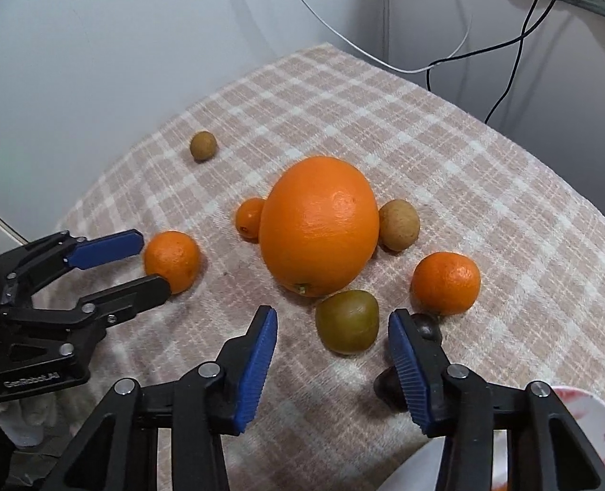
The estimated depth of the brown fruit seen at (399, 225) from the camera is 16.0 cm.
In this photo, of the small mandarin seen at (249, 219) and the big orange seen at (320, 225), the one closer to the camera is the big orange.
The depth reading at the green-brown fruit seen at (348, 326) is 13.4 cm.
